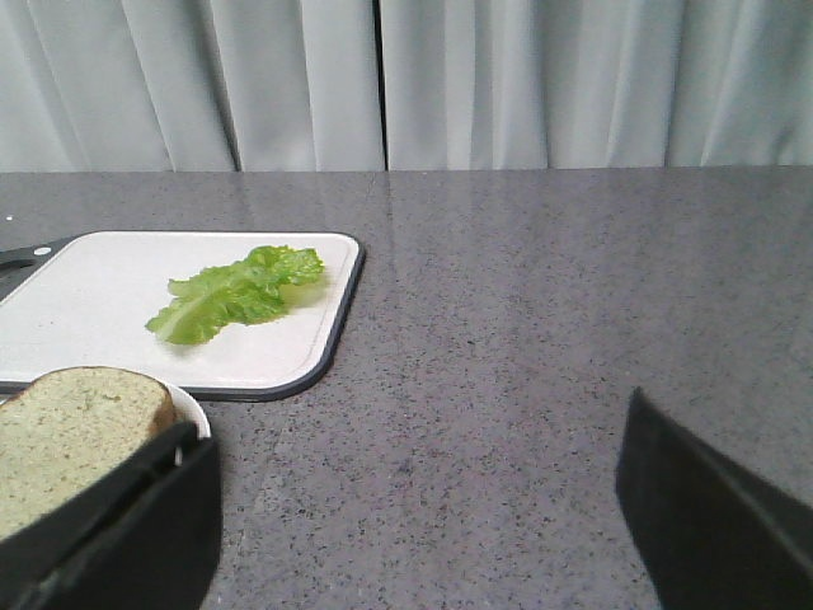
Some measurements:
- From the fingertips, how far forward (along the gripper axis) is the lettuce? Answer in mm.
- About 389 mm along the axis.
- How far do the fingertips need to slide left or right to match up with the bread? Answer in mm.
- It's 181 mm left.
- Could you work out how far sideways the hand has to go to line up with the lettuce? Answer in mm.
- Roughly 145 mm left for the lettuce.
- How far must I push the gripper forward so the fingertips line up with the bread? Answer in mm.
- 189 mm ahead.
